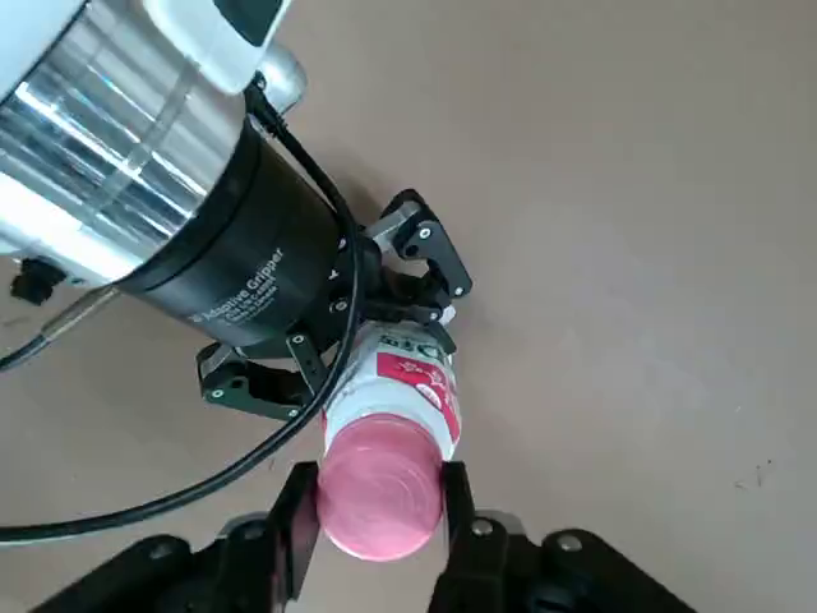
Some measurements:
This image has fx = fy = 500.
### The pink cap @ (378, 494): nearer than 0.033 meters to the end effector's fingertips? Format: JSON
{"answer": true}

